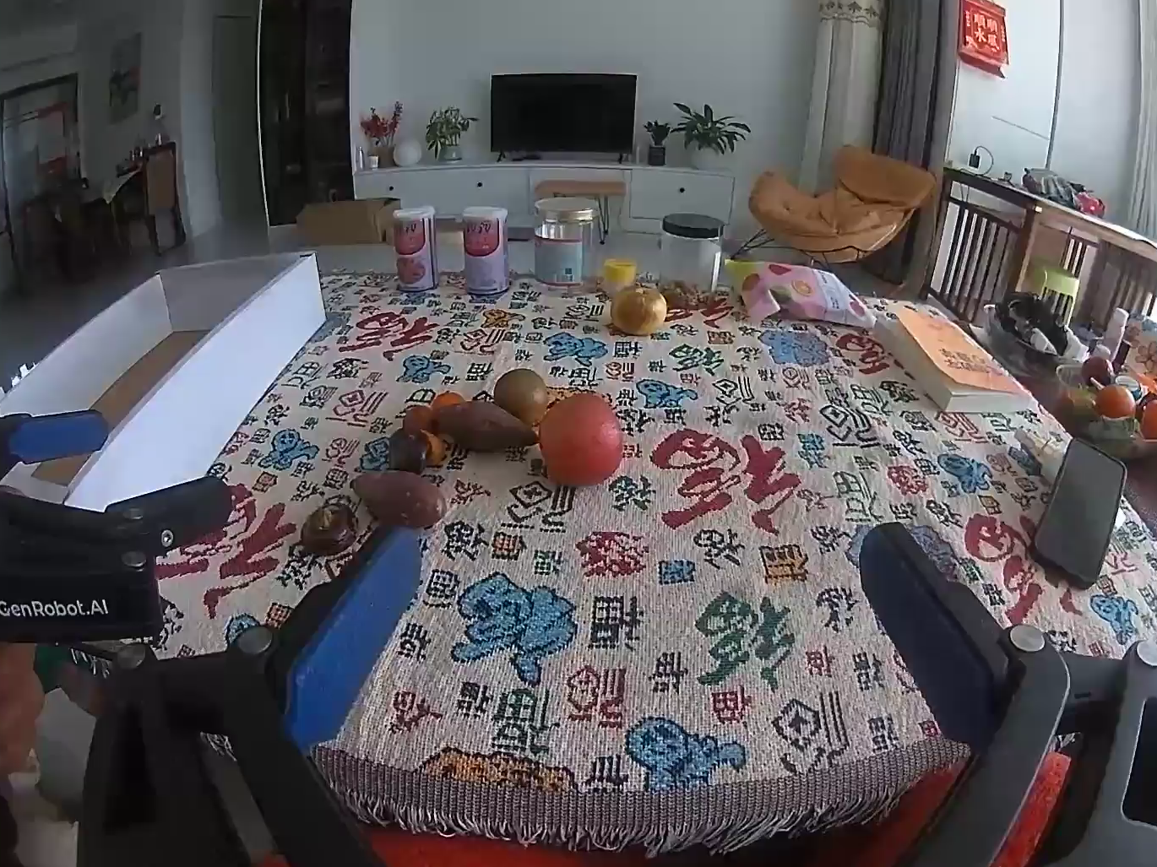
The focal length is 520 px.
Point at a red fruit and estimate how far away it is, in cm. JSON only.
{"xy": [579, 430], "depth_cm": 36.2}
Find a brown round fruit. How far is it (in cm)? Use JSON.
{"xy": [518, 392], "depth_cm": 44.1}
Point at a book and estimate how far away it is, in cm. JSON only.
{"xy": [959, 376], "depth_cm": 51.7}
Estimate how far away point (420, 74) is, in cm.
267.5
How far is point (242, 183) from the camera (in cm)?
321.8
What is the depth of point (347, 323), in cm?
62.0
